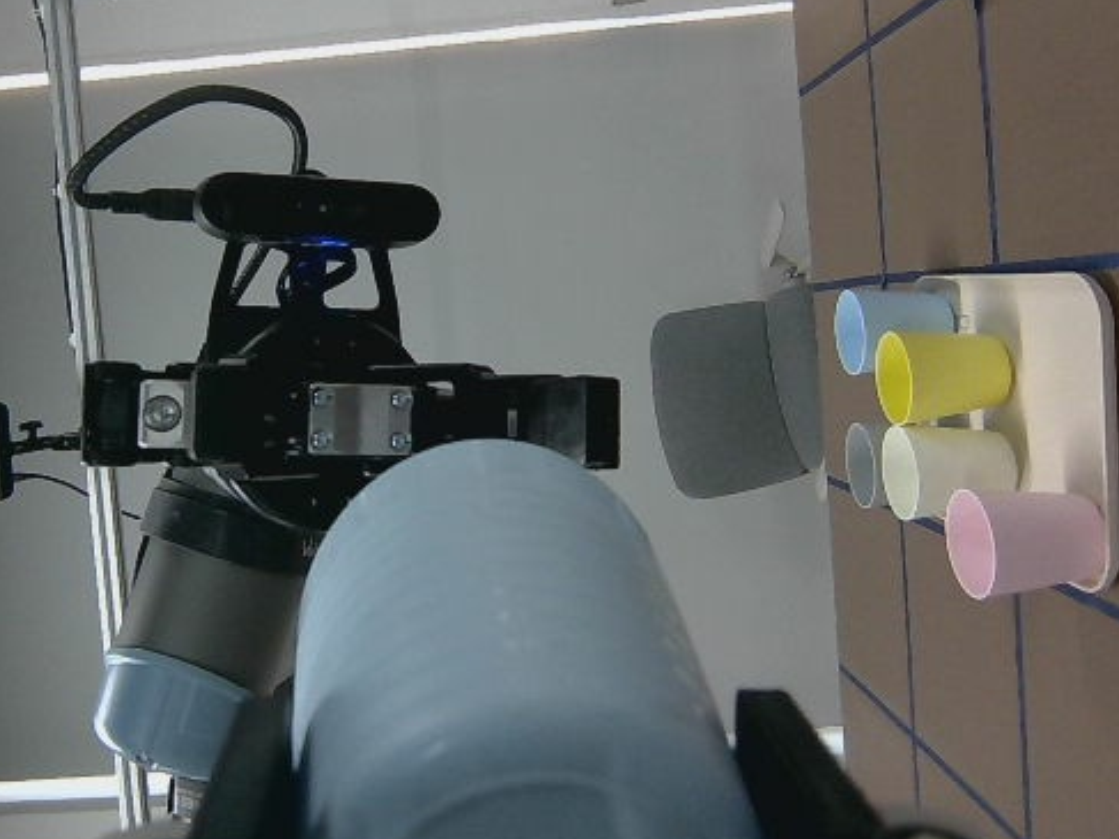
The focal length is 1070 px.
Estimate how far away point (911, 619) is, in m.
1.10
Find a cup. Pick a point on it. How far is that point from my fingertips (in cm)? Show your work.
Where the fingertips would meet: pixel (512, 743), depth ≈ 16.0 cm
Cup: pixel (1009, 541), depth ≈ 70.9 cm
Ahead = object depth − fingertip depth = 70.9 − 16.0 = 54.9 cm
Right of the fingertips ≈ 37.0 cm
Down from the fingertips ≈ 6.4 cm
Total distance = √(ahead² + right² + down²) = √(54.9² + 37.0² + 6.4²) = 66.5 cm
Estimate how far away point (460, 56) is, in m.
2.52
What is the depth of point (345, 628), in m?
0.16
